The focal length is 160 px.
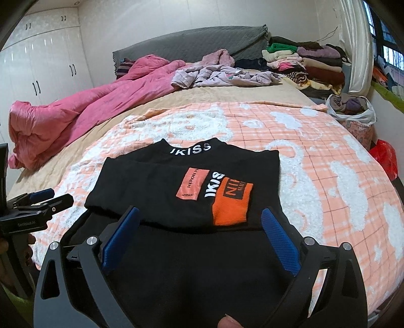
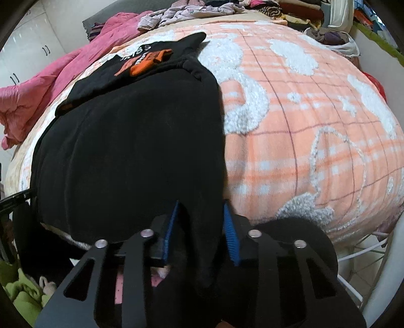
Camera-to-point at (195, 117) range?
5 inches.
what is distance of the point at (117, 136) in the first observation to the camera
20 inches.
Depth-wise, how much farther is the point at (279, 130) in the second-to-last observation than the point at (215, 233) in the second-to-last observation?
8 inches.
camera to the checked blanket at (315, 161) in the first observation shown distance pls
11 inches.
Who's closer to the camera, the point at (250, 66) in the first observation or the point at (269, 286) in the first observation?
The point at (269, 286) in the first observation.
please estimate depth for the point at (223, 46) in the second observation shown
9 inches.
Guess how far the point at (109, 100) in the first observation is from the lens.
30 inches.
